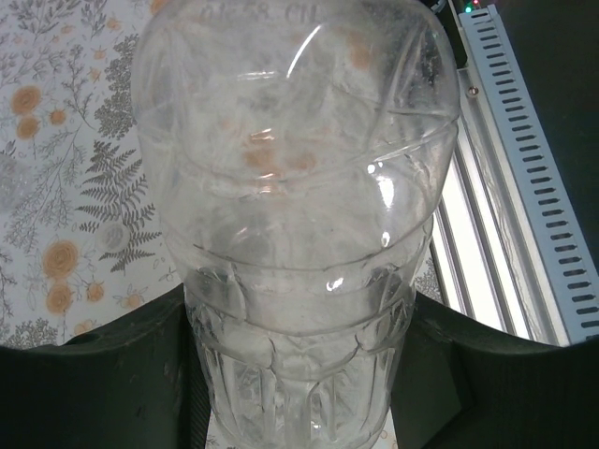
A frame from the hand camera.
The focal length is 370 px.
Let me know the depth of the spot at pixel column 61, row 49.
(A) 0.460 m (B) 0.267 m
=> (A)
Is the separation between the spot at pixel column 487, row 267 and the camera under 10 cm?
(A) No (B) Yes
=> (A)
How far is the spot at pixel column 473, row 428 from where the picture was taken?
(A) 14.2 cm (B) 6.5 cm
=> (B)
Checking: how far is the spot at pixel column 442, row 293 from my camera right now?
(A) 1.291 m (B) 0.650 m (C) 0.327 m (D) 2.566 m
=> (C)
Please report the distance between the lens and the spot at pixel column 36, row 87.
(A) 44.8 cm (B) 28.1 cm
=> (A)
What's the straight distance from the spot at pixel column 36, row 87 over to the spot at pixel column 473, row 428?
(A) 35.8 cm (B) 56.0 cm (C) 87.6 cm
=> (B)
